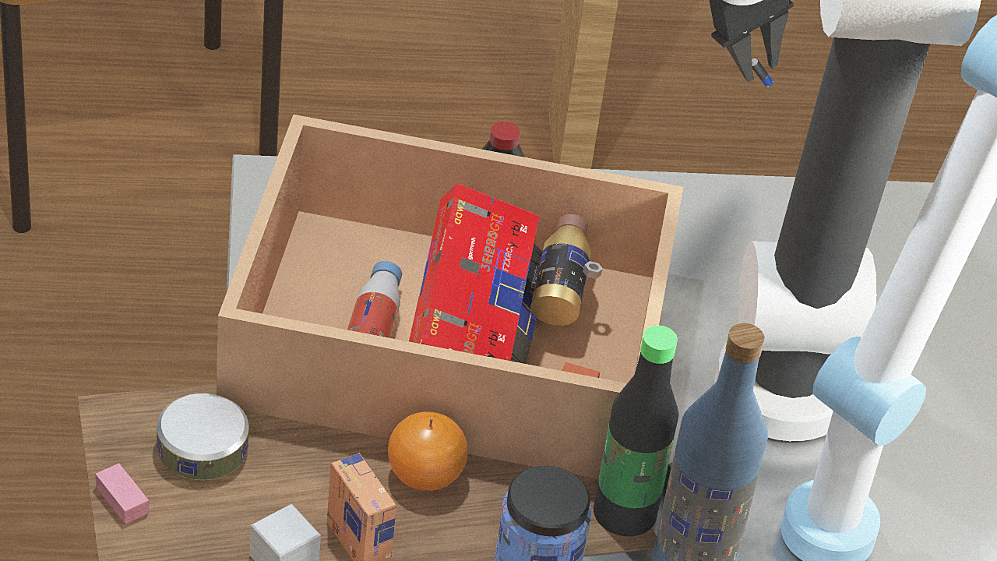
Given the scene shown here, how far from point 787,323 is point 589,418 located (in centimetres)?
20.7

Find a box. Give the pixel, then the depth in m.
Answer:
(474, 275), 2.266 m

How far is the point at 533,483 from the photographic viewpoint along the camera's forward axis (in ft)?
6.963

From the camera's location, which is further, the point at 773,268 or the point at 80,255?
the point at 80,255

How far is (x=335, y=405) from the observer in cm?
226.4

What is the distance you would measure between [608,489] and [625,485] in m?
0.022

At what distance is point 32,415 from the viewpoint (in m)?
3.368

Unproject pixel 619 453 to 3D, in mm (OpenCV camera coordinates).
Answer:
(109, 155, 2154)

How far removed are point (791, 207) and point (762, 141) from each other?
5.873ft

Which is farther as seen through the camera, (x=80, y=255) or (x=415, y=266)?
(x=80, y=255)

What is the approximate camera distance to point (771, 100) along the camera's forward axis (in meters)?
4.041

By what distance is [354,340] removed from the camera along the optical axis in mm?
2203

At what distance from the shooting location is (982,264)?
8.353 ft

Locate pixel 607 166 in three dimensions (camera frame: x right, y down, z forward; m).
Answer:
(0.175, -0.184, 3.876)

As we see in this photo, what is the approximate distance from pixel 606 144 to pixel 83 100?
84.8 cm

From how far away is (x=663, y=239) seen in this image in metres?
2.344

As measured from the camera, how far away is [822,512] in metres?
2.195

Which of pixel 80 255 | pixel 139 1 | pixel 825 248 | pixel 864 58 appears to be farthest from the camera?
pixel 139 1
